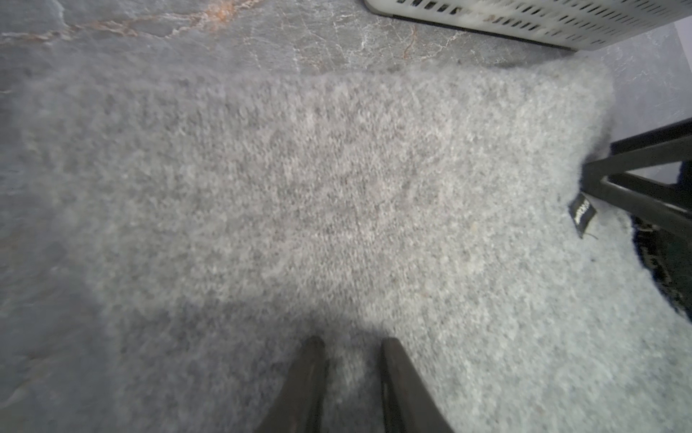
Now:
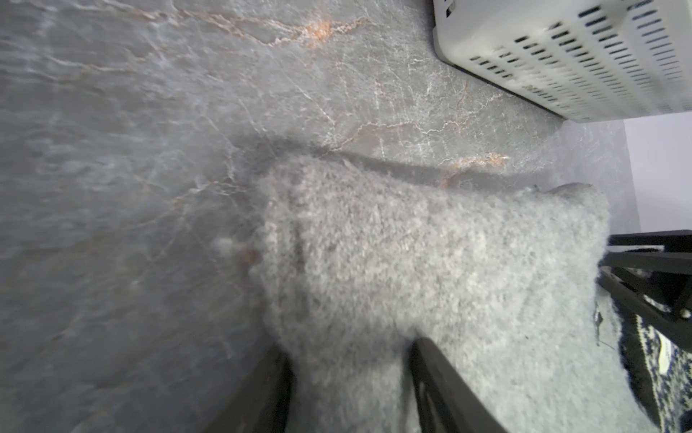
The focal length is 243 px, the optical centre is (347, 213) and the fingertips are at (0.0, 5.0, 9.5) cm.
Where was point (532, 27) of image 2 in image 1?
out of view
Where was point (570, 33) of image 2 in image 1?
out of view
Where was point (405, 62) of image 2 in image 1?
[329, 21]
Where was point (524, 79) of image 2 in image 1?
[479, 9]
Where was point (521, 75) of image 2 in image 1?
[472, 5]
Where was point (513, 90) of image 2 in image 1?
[476, 27]
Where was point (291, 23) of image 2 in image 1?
[188, 11]
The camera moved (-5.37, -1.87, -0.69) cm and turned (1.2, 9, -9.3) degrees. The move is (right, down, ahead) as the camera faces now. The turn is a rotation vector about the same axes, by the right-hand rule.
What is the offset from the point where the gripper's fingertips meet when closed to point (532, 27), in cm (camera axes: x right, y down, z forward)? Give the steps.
In image 1: out of view, so can't triangulate
Estimated depth: about 13.3 cm
Right of the camera: about 10.2 cm
Down from the camera: about -9.6 cm
From the fingertips = (right, down, depth) - fingertips = (10.2, -9.6, 13.3) - (0.0, 5.0, 9.5) = (10.2, -14.6, 3.8) cm
Between the fingers? no
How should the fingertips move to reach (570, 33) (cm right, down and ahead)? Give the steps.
In image 1: out of view, so can't triangulate
Estimated depth: about 13.2 cm
Right of the camera: about 12.2 cm
Down from the camera: about -9.2 cm
From the fingertips = (right, down, depth) - fingertips = (12.2, -9.2, 13.2) - (0.0, 5.0, 9.5) = (12.2, -14.2, 3.7) cm
Between the fingers? no
